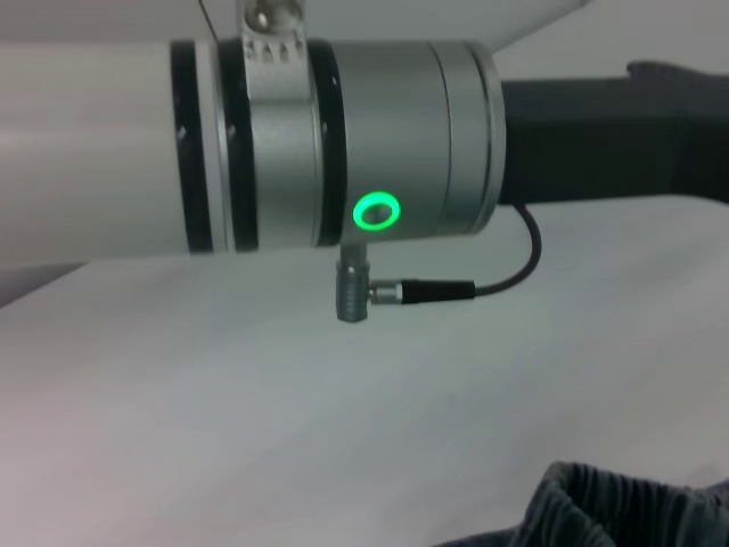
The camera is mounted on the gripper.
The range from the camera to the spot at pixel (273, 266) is 54cm.
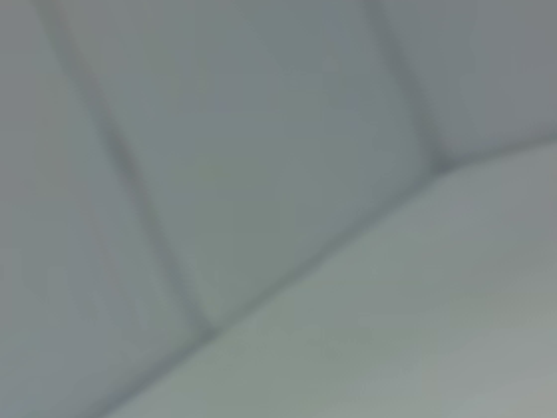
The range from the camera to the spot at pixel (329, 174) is 124cm.
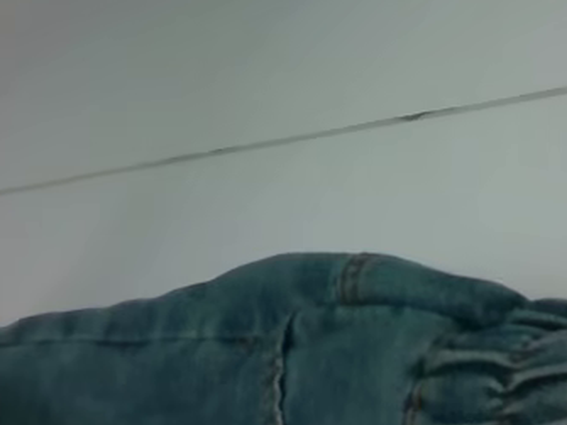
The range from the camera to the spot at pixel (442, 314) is 27cm.
